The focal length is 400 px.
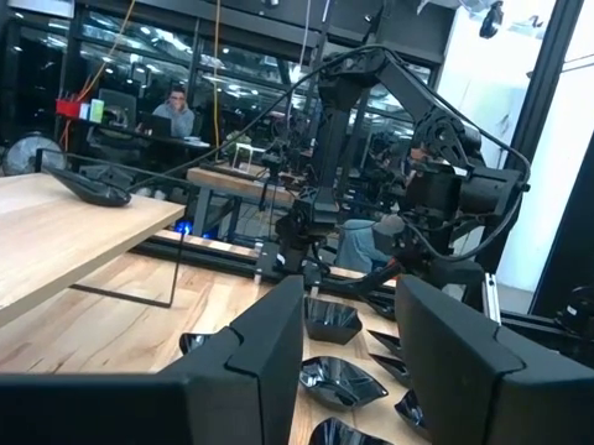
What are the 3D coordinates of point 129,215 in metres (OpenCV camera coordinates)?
(-0.180, -0.007, 0.438)

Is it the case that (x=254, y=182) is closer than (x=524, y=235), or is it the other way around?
(x=254, y=182)

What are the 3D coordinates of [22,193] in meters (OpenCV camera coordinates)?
(-0.289, -0.031, 0.434)

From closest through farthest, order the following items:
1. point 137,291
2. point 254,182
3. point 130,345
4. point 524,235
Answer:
point 130,345 → point 137,291 → point 254,182 → point 524,235

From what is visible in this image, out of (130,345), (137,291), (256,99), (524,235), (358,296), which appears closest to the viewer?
(130,345)

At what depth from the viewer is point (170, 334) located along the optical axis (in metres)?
0.503

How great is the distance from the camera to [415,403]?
427 millimetres

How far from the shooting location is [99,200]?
0.451 m

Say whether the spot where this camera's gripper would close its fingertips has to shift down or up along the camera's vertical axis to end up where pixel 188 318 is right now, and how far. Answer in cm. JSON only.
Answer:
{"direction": "down", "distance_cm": 11.2}

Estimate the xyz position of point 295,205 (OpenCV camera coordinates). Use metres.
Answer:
(-0.003, -0.031, 0.745)

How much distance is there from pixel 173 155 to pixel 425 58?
2636 millimetres

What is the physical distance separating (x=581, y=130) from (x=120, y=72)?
4.120m

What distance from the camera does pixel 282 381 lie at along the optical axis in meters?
0.074

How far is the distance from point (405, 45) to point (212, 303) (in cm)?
400.5

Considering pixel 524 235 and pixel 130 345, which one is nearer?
pixel 130 345

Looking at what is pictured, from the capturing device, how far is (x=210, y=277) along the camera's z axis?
2.358 ft

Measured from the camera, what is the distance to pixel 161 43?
3763mm

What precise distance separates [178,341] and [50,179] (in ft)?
0.862

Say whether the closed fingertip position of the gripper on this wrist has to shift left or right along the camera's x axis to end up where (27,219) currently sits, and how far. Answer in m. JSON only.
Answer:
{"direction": "left", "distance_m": 0.249}

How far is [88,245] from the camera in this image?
1.072 feet

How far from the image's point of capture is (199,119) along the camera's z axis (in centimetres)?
385.2

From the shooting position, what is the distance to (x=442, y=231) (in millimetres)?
532

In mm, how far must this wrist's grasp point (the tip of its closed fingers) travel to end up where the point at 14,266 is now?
251

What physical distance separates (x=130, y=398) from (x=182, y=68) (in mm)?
4163

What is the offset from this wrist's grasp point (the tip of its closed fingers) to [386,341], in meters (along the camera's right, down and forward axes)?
(0.120, 0.159, 0.485)

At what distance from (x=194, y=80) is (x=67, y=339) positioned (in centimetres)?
372.0

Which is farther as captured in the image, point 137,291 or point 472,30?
point 472,30
